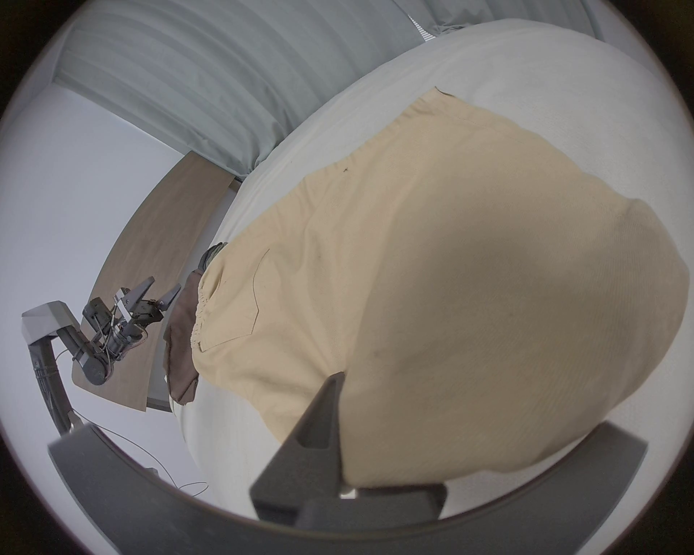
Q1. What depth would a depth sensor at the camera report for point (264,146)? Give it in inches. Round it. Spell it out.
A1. thirty-nine inches

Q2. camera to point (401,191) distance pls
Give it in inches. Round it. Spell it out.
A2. six inches

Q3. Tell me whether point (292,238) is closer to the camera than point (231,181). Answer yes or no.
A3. yes

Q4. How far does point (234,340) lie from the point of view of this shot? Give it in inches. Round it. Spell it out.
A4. eight inches

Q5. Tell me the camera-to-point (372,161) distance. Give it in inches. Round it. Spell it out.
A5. eight inches

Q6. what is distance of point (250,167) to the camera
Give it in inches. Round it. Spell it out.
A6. forty-three inches

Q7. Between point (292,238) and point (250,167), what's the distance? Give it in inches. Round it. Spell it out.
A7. fifty-one inches

